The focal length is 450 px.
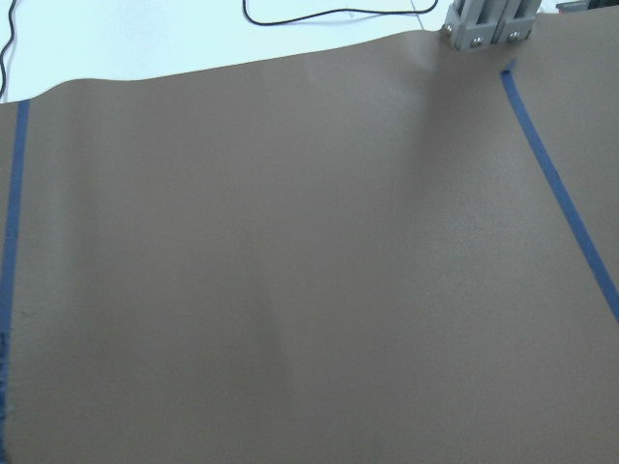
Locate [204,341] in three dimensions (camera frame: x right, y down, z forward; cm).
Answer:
(-6.7, 6.8, 28.8)

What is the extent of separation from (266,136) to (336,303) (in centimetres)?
14.6

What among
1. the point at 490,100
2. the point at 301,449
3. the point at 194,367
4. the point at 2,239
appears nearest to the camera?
the point at 301,449

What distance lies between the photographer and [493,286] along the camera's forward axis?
296mm

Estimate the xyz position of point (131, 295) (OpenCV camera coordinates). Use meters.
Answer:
(-0.120, 0.041, 0.303)

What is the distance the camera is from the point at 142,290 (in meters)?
0.304

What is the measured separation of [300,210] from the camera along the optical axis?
1.071 ft

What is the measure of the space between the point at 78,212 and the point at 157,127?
0.090m

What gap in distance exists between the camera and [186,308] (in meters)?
0.297

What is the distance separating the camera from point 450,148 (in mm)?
345

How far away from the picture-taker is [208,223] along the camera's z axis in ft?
1.062

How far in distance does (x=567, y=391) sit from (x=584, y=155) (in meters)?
0.178

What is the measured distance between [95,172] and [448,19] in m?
0.316

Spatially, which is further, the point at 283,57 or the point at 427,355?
the point at 283,57

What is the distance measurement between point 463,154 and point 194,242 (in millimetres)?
211

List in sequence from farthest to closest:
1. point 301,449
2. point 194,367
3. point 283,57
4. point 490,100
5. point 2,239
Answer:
point 283,57 → point 490,100 → point 2,239 → point 194,367 → point 301,449

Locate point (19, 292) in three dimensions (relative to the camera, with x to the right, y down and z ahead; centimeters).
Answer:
(-19.8, 3.9, 30.5)

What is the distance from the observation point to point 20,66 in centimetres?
54.1

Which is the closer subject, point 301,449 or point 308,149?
point 301,449

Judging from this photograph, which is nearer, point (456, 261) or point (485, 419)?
point (485, 419)

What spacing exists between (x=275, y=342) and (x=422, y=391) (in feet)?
0.309

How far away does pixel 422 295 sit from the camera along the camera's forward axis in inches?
11.62

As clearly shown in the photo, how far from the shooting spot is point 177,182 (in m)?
0.340
